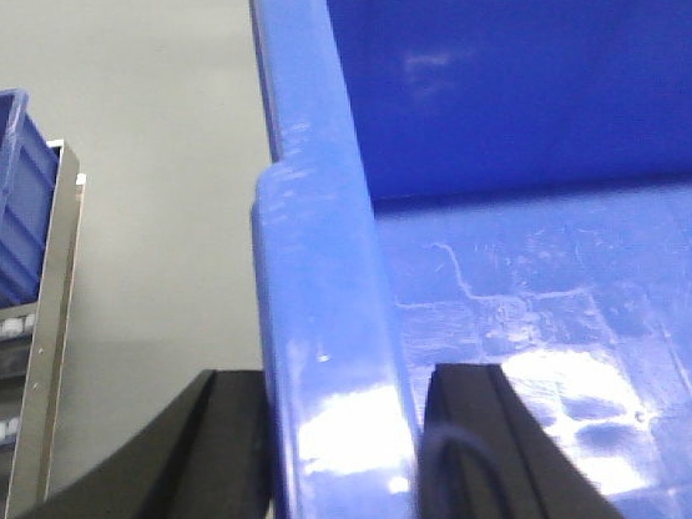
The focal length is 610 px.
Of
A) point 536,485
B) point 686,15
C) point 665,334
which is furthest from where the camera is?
point 665,334

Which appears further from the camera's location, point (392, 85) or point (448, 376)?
point (392, 85)

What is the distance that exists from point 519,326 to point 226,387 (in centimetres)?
21.1

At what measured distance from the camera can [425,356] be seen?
0.274m

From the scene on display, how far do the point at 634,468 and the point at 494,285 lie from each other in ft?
0.312

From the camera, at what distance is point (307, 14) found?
0.145 meters

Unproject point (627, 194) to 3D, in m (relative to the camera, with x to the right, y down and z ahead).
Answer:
(0.152, -0.035, 0.332)

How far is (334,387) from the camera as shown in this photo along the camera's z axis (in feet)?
0.328

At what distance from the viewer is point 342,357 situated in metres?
0.104

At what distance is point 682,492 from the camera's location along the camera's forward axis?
0.266m

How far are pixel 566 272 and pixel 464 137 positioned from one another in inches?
3.35

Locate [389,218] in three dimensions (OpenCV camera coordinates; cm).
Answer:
(2.2, -2.1, 31.1)

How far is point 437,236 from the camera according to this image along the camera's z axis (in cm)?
31.0

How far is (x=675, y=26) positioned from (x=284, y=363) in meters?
0.230

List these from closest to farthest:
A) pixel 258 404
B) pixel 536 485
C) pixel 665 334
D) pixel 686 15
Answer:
pixel 536 485
pixel 258 404
pixel 686 15
pixel 665 334

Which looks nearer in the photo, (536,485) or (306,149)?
(536,485)

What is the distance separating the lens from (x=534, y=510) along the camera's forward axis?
74mm

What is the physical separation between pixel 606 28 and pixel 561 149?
0.269 ft

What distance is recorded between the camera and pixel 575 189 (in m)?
0.330

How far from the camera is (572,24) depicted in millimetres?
233

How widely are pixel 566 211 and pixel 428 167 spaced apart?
0.265 ft

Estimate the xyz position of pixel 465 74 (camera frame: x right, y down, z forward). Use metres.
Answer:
(0.050, -0.077, 0.251)

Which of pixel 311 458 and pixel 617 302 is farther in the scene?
pixel 617 302
